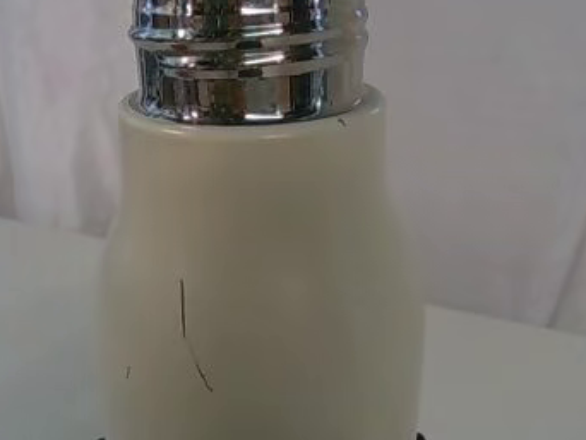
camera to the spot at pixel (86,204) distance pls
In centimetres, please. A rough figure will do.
64
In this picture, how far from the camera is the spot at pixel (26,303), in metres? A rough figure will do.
0.46
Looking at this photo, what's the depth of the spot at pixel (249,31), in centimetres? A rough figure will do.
11
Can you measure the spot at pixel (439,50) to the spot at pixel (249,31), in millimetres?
372
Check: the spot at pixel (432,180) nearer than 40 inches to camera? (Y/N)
Y.
